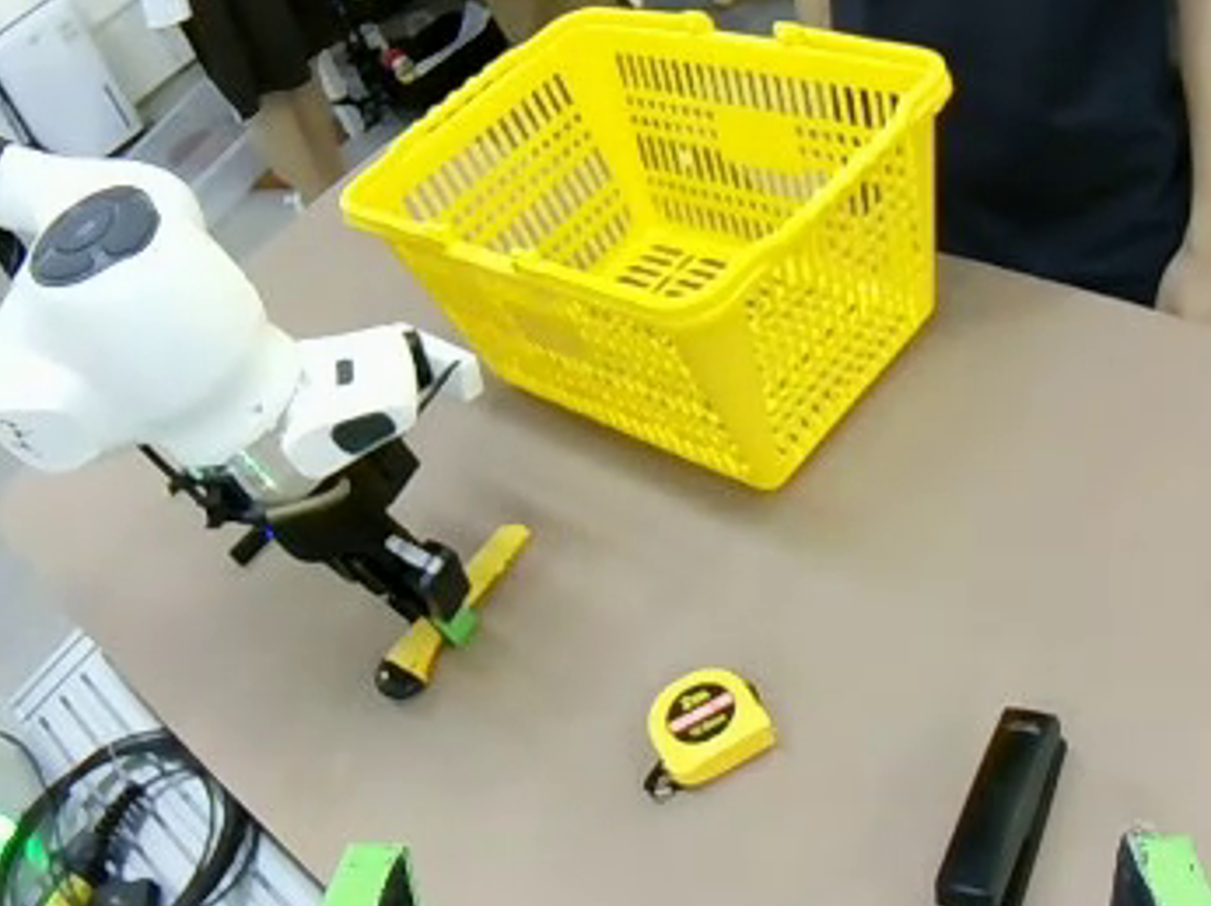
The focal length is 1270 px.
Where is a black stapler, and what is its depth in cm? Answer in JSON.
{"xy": [1009, 799], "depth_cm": 56.7}
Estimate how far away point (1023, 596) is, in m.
0.688
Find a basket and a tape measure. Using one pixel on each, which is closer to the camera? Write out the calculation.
Basket: pixel (666, 215), depth ~ 99.0 cm
Tape measure: pixel (705, 722), depth ~ 66.9 cm
Comparison: 66.9 < 99.0
Closer: tape measure
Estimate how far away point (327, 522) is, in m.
0.655
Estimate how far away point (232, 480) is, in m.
0.626
